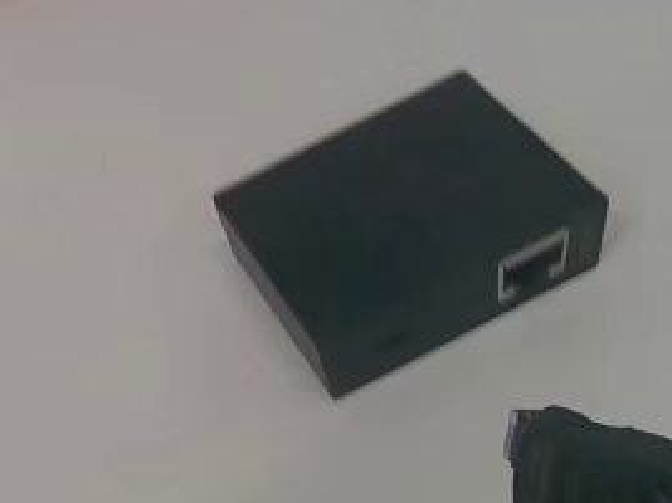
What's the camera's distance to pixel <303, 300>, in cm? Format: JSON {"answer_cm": 17.3}
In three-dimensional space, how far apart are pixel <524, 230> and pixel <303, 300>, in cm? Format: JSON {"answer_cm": 3.9}
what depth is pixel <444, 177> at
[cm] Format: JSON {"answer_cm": 18.9}
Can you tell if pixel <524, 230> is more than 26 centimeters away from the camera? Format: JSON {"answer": false}
